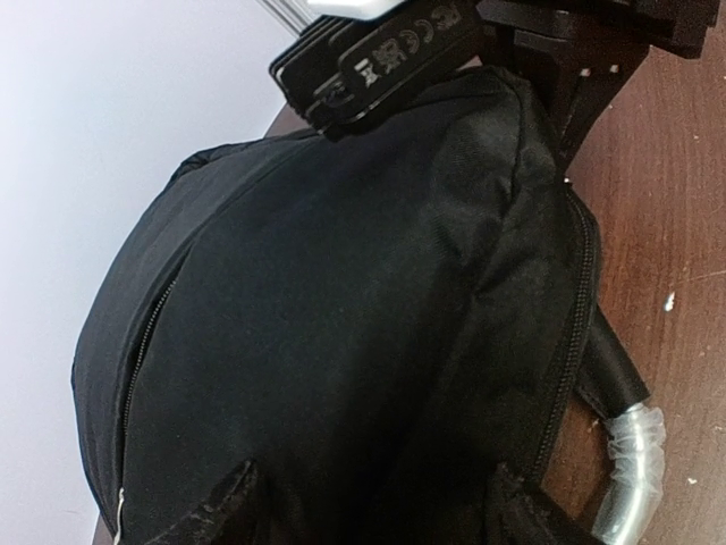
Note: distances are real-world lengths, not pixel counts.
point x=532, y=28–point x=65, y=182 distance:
52.5 centimetres.
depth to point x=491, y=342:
10.5 centimetres.
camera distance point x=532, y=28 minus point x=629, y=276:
-5.7 centimetres.
